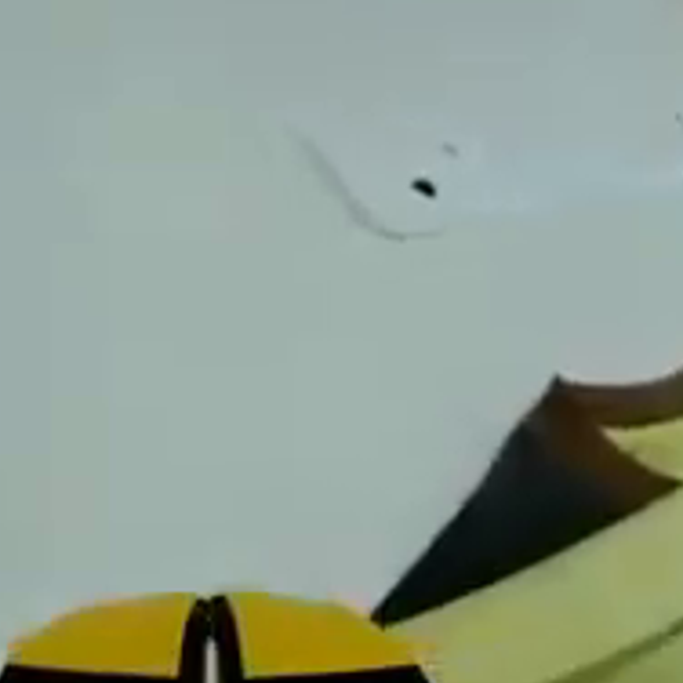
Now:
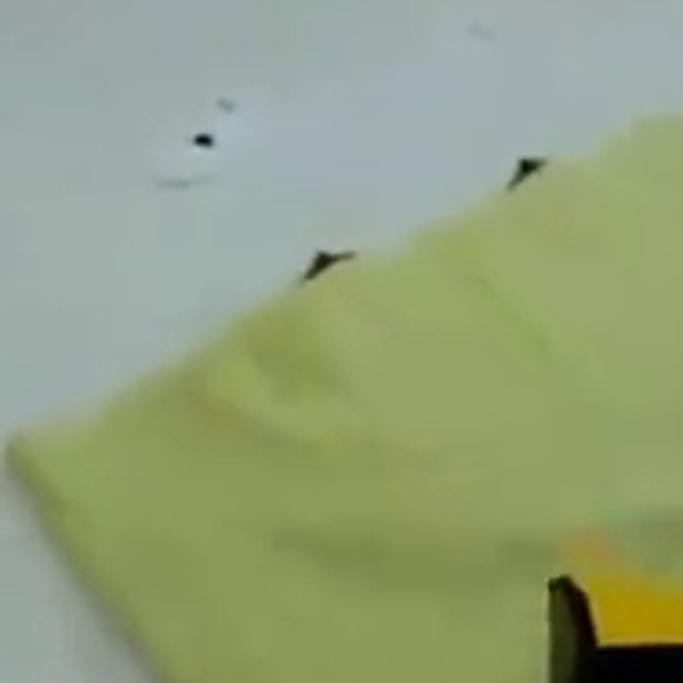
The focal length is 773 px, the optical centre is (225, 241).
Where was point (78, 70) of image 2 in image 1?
[273, 50]
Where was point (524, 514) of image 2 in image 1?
out of view
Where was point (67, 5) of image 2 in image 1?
out of view
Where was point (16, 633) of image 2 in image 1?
out of view
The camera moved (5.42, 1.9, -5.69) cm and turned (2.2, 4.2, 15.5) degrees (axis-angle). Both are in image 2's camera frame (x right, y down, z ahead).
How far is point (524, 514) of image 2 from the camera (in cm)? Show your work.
In image 1: out of view, so can't triangulate
Estimated depth ≈ 18.2 cm
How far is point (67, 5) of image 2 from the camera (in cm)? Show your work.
In image 1: out of view, so can't triangulate
Estimated depth ≈ 49.5 cm
